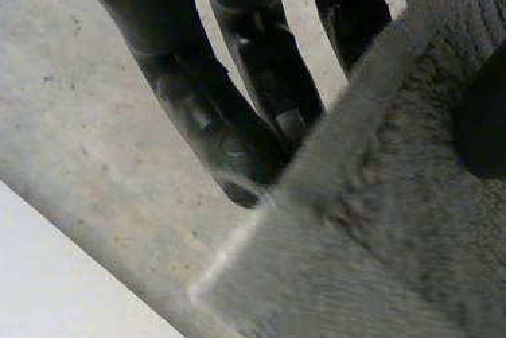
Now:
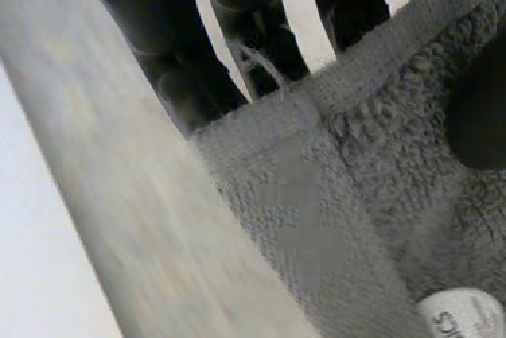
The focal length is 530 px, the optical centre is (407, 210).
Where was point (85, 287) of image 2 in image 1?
[70, 254]
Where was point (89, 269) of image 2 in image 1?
[66, 239]
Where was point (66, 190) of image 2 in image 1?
[11, 179]
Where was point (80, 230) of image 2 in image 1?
[41, 210]
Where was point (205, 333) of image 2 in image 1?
[188, 257]
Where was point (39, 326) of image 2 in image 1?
[46, 296]
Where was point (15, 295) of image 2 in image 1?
[12, 279]
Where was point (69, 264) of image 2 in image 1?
[47, 240]
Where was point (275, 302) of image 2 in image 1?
[236, 215]
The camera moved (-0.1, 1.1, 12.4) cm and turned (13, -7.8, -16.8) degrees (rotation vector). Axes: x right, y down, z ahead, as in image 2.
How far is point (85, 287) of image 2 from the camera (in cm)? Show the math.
In image 1: (70, 254)
Lens distortion: small
Corrected for the turn = (70, 254) rotated by (-13, 7.8, 16.8) degrees = (141, 284)
Parallax in x = 141 - 85 = 56 px
Pixels from centre = 141 - 407 = -266 px
Depth = (focal length × move right - pixels from centre × move ahead) / parallax = (530 × (-0.1) - (-266) × 12.4) / 56 = (-53 - (-3298.4)) / 56 = 3245.4 / 56 = 58.0 cm
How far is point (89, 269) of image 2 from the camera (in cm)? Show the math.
In image 1: (66, 239)
Lens distortion: small
Corrected for the turn = (66, 239) rotated by (-13, 7.8, 16.8) degrees = (144, 269)
Parallax in x = 144 - 89 = 55 px
Pixels from centre = 144 - 407 = -263 px
Depth = (focal length × move right - pixels from centre × move ahead) / parallax = (530 × (-0.1) - (-263) × 12.4) / 55 = (-53 - (-3261.2)) / 55 = 3208.2 / 55 = 58.3 cm
